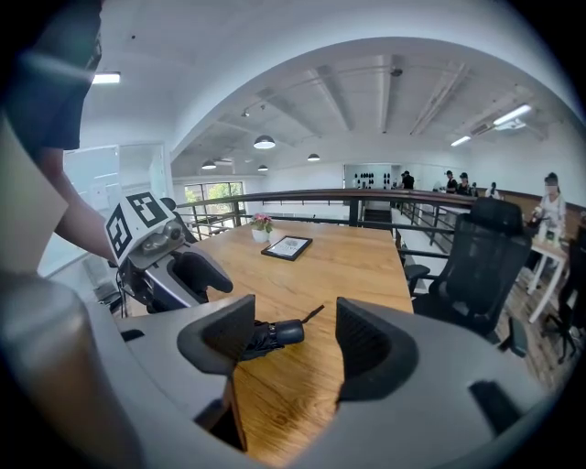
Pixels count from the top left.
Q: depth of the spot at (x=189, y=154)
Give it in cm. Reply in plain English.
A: The range from the camera to the spot at (x=189, y=154) is 408.2cm.
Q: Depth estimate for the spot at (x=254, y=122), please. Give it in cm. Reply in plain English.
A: Along the camera's viewing axis, the spot at (x=254, y=122) is 355.1cm out.
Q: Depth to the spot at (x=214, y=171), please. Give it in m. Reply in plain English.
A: The spot at (x=214, y=171) appears at a camera distance of 5.047m.
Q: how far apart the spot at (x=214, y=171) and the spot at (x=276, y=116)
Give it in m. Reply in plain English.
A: From the spot at (x=214, y=171) to the spot at (x=276, y=116) it is 3.391m.
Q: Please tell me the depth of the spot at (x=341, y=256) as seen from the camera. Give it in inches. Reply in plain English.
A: Measured from the camera, the spot at (x=341, y=256) is 19.5in away.
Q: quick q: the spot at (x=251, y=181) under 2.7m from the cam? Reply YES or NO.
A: NO
